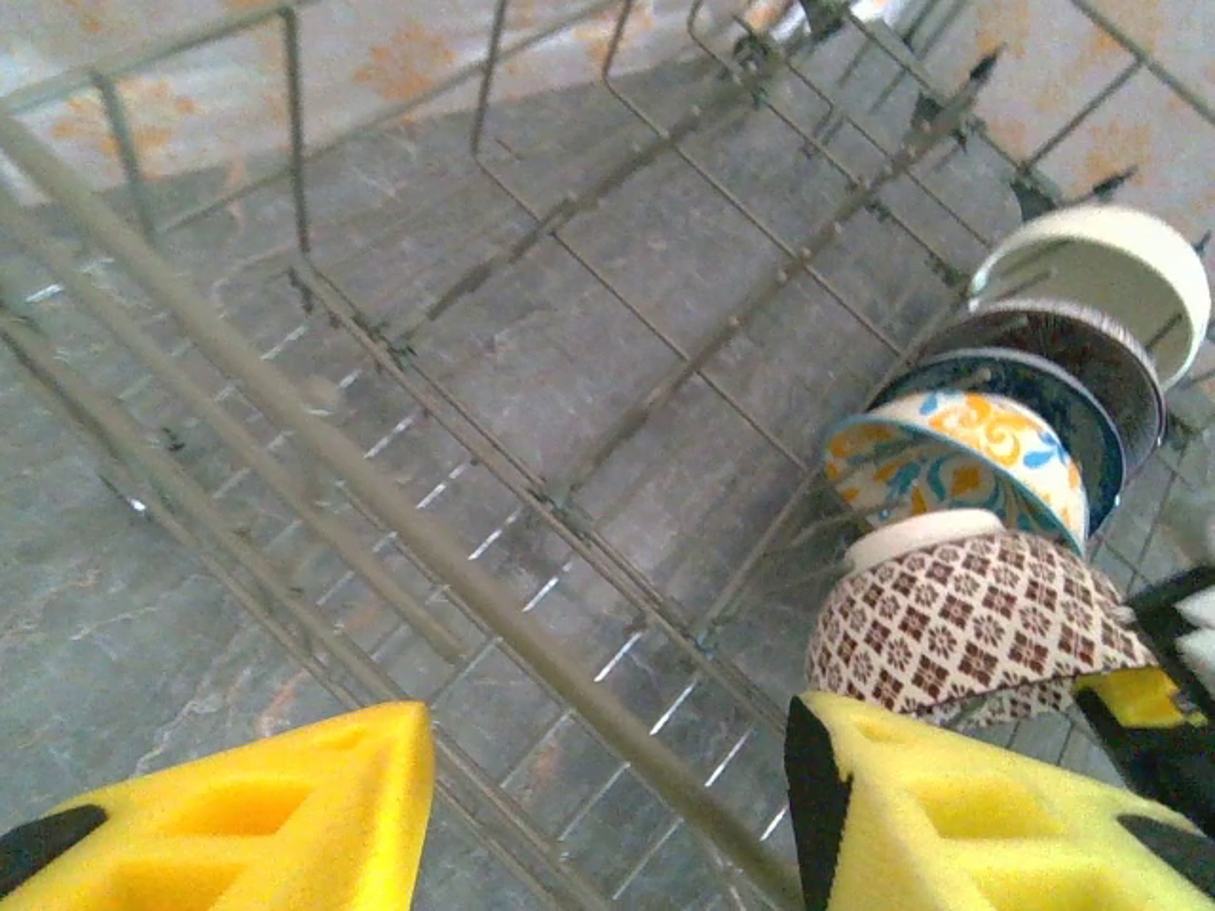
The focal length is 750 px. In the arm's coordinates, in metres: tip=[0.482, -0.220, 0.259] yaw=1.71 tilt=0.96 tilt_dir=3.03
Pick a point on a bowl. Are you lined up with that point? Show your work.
Bowl: at (938, 450)
Spot straight below the gripper: (607, 733)
Gap right in the image ~ 0.193 m
Gap up in the image ~ 0.133 m
Image right, in the arm's axes = (cos(yaw), sin(yaw)) = (cos(1.71), sin(1.71)) = (-0.139, 0.990)
Image up, in the arm's axes = (-sin(yaw), cos(yaw)) = (-0.990, -0.139)
Move = gap right * image right + gap up * image up = 0.193 * (-0.139, 0.990) + 0.133 * (-0.990, -0.139) = (-0.158, 0.173) m
Goal = tip + move = (0.482, -0.220) + (-0.158, 0.173) = (0.324, -0.047) m
Distance to move = sqrt((-0.158)**2 + 0.173**2) = 0.234 m
Lined up (within 0.02 m)? 0.234 >= 0.02, so no
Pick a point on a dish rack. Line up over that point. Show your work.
Dish rack: at (483, 431)
Spot straight below the gripper: (607, 733)
Gap right in the image ~ 0.013 m (measured in the arm's xy plane; from this camera angle, the point appears left of the landing spot)
Gap up in the image ~ 0.166 m
Image right, in the arm's axes = (cos(yaw), sin(yaw)) = (cos(1.71), sin(1.71)) = (-0.139, 0.990)
Image up, in the arm's axes = (-sin(yaw), cos(yaw)) = (-0.990, -0.139)
Move = gap right * image right + gap up * image up = 0.013 * (-0.139, 0.990) + 0.166 * (-0.990, -0.139) = (-0.166, -0.010) m
Goal = tip + move = (0.482, -0.220) + (-0.166, -0.010) = (0.316, -0.230) m
Distance to move = sqrt((-0.166)**2 + (-0.010)**2) = 0.166 m
Lined up to begin with (within 0.02 m)? 0.166 >= 0.02, so no
